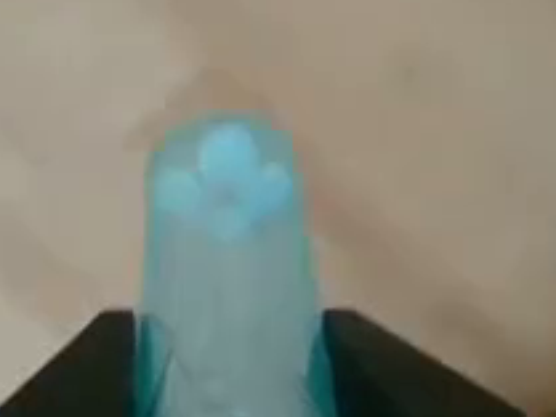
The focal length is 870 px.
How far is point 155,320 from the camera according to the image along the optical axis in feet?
0.32

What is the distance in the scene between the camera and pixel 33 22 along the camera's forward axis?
0.26m

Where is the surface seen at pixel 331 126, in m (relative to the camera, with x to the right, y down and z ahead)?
(0.016, -0.027, 0.287)

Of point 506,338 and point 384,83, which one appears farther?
point 506,338

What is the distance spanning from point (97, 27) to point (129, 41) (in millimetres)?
11

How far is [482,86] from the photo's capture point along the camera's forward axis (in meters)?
0.28

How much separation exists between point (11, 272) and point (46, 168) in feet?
0.15

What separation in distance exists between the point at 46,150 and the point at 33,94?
21mm

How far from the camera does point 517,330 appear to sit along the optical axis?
0.33 meters

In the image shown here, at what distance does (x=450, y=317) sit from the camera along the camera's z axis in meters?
0.33

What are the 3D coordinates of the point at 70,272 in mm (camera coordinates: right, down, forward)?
(-77, 24, 312)

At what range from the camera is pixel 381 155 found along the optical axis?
293 mm

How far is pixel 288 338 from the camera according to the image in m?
0.10

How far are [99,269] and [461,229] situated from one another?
12.9 cm

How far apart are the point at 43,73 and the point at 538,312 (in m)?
0.20

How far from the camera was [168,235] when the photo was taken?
10.8 centimetres

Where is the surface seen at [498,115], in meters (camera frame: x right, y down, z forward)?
(0.070, -0.030, 0.288)

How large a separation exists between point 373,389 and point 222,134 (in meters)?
0.04

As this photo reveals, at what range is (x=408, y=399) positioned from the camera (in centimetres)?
8.2
